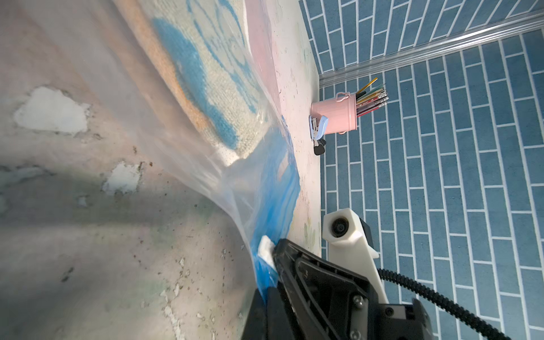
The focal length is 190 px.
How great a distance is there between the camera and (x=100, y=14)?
3.56 inches

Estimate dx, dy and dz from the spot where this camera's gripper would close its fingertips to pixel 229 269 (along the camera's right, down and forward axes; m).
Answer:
(-0.033, 0.025, 0.080)

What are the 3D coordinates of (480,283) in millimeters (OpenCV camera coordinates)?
(548, 241, 485)

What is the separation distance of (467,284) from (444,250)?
86 millimetres

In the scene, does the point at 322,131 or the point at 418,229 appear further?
the point at 418,229

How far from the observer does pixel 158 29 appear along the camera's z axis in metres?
0.101

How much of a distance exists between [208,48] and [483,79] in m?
0.806

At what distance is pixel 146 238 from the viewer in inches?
4.26

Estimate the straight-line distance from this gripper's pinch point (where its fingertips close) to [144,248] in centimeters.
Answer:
7.1

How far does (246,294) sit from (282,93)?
0.287 meters

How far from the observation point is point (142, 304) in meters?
0.105

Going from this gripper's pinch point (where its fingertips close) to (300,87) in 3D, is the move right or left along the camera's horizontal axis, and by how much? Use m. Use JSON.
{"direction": "right", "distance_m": 0.079}

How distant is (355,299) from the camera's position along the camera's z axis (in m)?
0.130

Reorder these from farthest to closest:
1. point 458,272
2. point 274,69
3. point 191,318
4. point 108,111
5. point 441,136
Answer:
point 441,136 → point 458,272 → point 274,69 → point 191,318 → point 108,111

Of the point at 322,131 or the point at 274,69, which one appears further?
the point at 322,131

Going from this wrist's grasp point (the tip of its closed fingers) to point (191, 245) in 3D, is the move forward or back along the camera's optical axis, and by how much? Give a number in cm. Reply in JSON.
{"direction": "forward", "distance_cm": 4.1}

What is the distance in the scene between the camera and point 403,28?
0.555 metres

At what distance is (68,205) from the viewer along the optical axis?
80mm

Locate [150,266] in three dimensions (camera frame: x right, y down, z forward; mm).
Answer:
(-67, 45, 110)

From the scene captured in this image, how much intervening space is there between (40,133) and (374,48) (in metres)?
0.804

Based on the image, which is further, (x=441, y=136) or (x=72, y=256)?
(x=441, y=136)

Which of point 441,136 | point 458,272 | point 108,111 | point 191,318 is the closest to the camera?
point 108,111

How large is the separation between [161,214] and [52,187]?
4.9 centimetres

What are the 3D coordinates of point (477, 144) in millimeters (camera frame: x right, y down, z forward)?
(589, -100, 529)

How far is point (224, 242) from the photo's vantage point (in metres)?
0.170

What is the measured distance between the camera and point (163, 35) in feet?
0.335

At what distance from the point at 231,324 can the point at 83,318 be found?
0.125 meters
